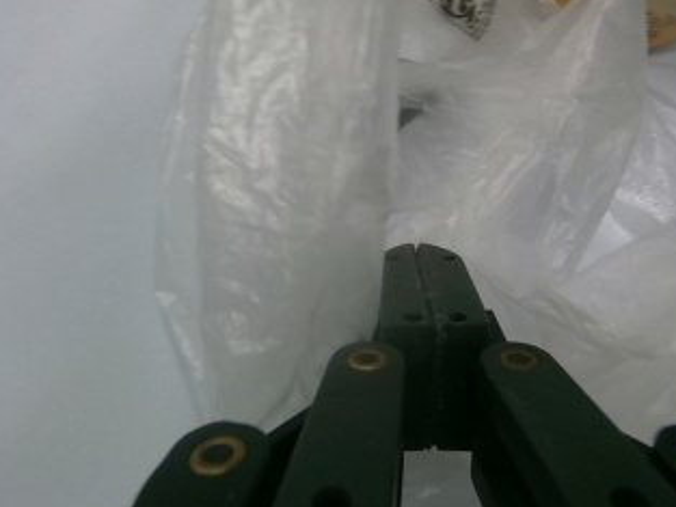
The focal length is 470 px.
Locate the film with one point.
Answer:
(281, 190)

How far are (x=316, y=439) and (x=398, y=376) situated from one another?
1.6 cm

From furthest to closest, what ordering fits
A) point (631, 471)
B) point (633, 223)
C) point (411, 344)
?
point (633, 223) → point (411, 344) → point (631, 471)

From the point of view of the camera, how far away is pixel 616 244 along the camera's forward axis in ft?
0.52

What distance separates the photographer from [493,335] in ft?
0.27

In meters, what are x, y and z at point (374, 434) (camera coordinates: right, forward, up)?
(0.004, 0.056, -0.022)

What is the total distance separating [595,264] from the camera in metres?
0.16

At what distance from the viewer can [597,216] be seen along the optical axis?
160 mm

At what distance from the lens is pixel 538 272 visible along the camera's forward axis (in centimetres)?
15.6

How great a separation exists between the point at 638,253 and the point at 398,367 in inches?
5.20

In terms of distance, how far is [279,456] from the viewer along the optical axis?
62mm

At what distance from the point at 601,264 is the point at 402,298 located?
10.4 cm

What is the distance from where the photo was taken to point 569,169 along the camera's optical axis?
161mm

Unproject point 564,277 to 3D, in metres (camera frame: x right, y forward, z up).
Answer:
(0.078, 0.156, -0.008)

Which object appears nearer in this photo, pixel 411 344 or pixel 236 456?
pixel 236 456

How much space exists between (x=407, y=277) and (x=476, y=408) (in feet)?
0.10

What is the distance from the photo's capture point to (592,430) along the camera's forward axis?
5.5 cm

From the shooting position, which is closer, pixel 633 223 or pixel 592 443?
pixel 592 443
